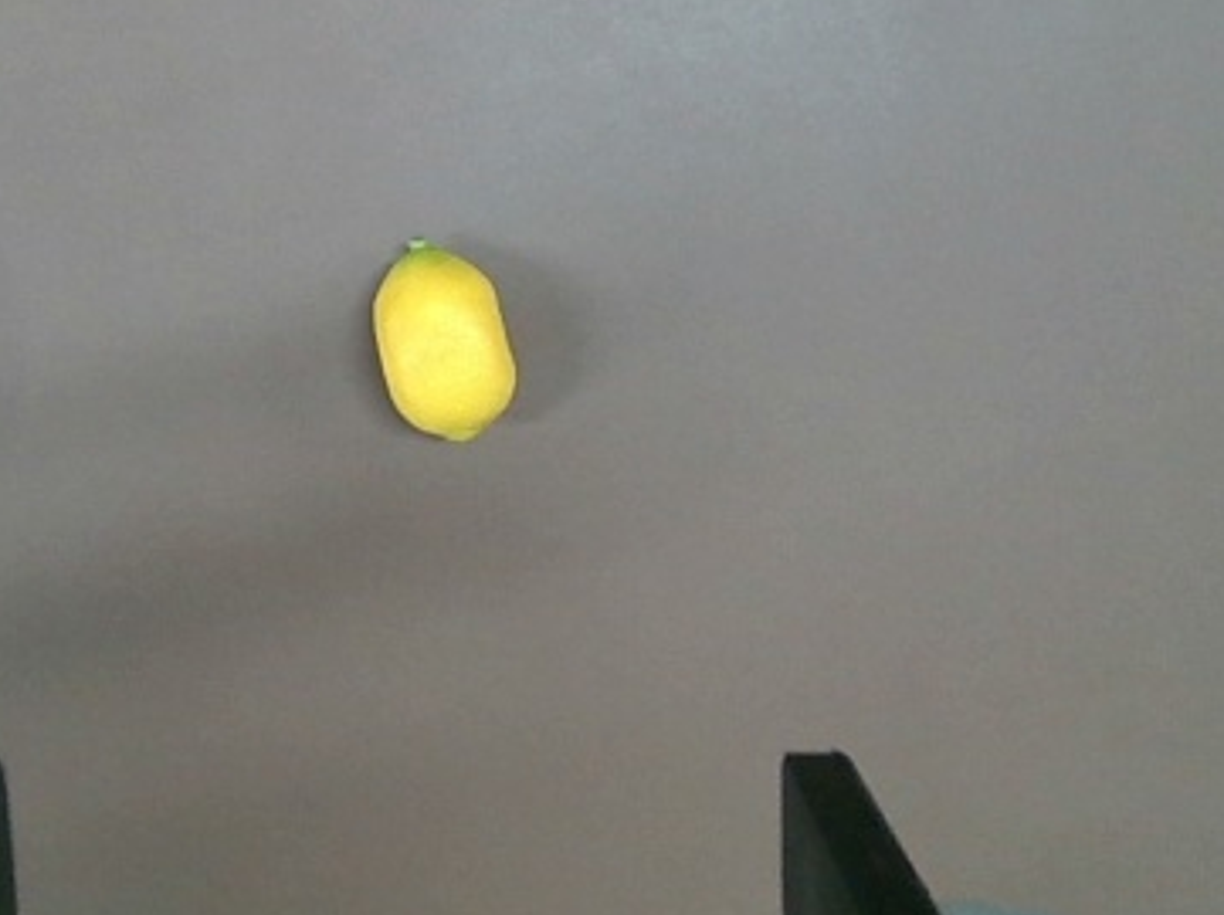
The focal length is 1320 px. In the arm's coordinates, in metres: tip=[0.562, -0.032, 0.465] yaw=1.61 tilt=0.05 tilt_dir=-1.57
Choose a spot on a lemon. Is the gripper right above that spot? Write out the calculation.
Lemon: pixel (449, 340)
Where the gripper would land: (499, 326)
Gap right in the picture ≈ -0.020 m
Gap up in the picture ≈ -0.004 m
Picture right, in the arm's axes = (cos(yaw), sin(yaw)) = (cos(1.61), sin(1.61)) = (-0.039, 0.999)
Picture up, in the arm's axes = (-sin(yaw), cos(yaw)) = (-0.999, -0.039)
Move = gap right · picture right + gap up · picture up = -0.020 · (-0.039, 0.999) + (-0.004) · (-0.999, -0.039) = (0.005, -0.020) m
New position = tip + move = (0.562, -0.032) + (0.005, -0.020) = (0.567, -0.052) m
Distance to move = √(0.005² + (-0.020)²) = 0.021 m
Lined up (within 0.02 m)? 0.021 ≥ 0.02, so no
